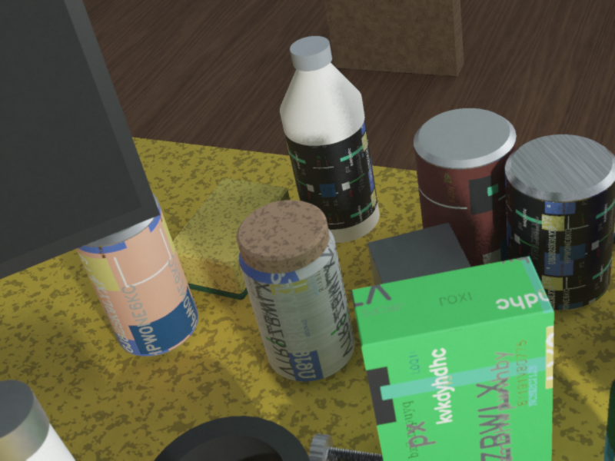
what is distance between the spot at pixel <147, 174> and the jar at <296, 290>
35.3cm
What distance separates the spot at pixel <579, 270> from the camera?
59.5cm
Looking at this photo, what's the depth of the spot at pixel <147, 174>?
85.6cm
